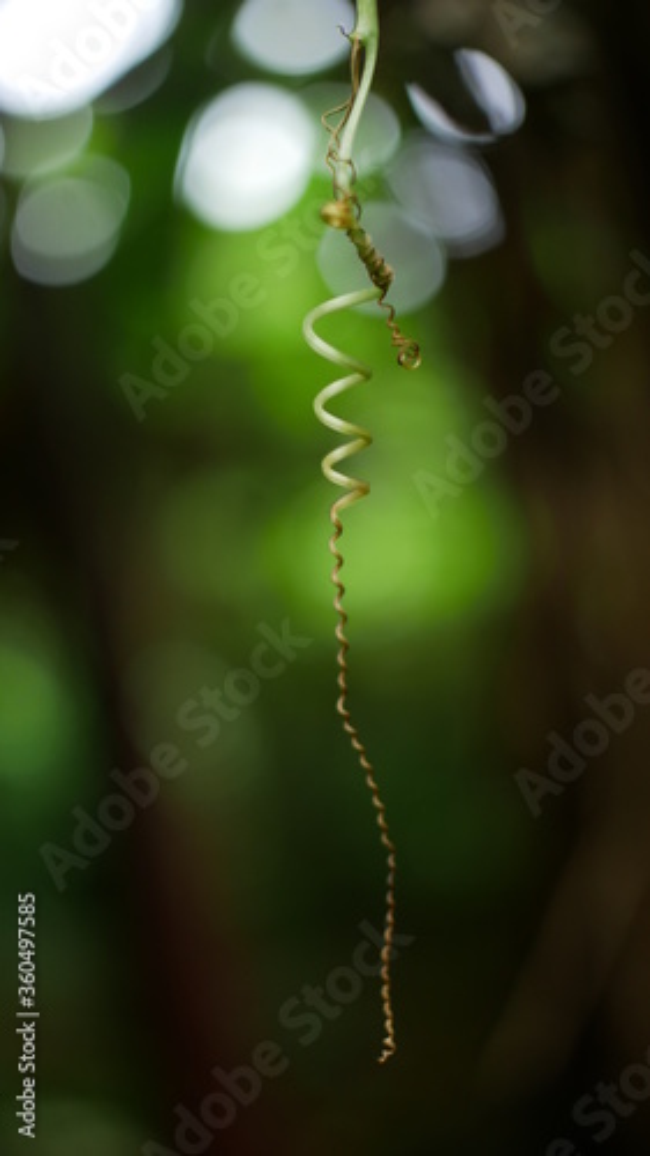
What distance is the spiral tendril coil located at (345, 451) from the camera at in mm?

~288 mm

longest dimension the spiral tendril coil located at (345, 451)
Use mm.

~150 mm

